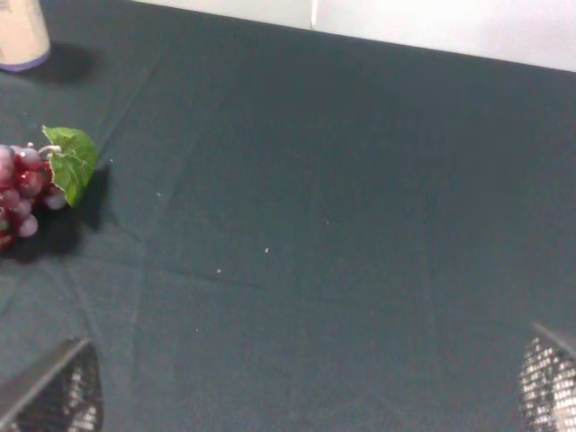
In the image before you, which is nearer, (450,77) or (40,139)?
(40,139)

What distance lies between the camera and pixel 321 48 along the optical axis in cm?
63.1

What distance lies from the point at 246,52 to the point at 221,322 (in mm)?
337

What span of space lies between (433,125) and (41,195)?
370 mm

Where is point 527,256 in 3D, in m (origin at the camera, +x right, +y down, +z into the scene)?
(0.198, 0.034, 0.461)

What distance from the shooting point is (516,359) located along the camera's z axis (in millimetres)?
401

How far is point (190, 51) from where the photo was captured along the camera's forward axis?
0.611 meters

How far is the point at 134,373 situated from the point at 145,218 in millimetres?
136

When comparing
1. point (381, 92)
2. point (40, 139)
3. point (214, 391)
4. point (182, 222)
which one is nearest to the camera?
point (214, 391)

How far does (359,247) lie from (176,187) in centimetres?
16.8

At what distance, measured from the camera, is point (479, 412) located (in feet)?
1.230

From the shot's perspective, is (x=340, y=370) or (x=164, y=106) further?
(x=164, y=106)

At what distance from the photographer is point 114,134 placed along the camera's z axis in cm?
52.0

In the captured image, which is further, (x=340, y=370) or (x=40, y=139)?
(x=40, y=139)

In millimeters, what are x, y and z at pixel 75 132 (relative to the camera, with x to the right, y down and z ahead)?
(-176, -69, 452)

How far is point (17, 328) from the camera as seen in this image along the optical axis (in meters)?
0.391

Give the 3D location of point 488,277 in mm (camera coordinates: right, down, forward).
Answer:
(160, 49, 445)

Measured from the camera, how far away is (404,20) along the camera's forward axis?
0.622 metres

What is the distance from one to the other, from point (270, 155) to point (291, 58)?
156 mm

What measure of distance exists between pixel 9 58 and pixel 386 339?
0.464 meters

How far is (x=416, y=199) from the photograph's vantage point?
493 mm

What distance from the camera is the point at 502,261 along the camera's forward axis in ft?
1.497

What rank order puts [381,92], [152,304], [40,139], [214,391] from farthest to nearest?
[381,92] > [40,139] > [152,304] > [214,391]
